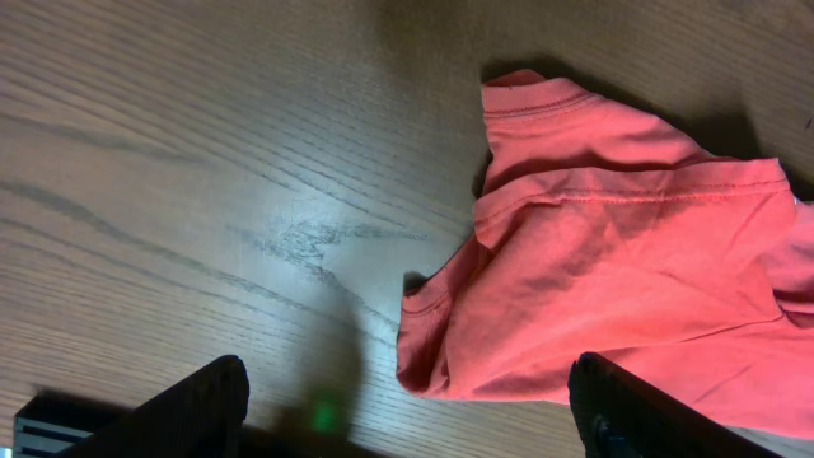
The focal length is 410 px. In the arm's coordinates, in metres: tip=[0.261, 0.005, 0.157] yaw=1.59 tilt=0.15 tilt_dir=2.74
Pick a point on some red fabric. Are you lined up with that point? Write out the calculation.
Red fabric: pixel (623, 260)
Spot straight below the gripper: (392, 196)
Error right in the picture: about 0.138 m
Error up in the picture: about -0.033 m
Picture right, in the arm's axes = (cos(yaw), sin(yaw)) = (cos(1.59), sin(1.59)) = (-0.019, 1.000)
Picture up, in the arm's axes = (-sin(yaw), cos(yaw)) = (-1.000, -0.019)
Move = error right * picture right + error up * picture up = 0.138 * (-0.019, 1.000) + (-0.033) * (-1.000, -0.019) = (0.030, 0.139) m
Target = tip + move = (0.261, 0.005) + (0.030, 0.139) = (0.291, 0.144) m
Length of the move = sqrt(0.030^2 + 0.139^2) = 0.142 m
Lined up (within 0.02 m)? 0.142 >= 0.02, so no
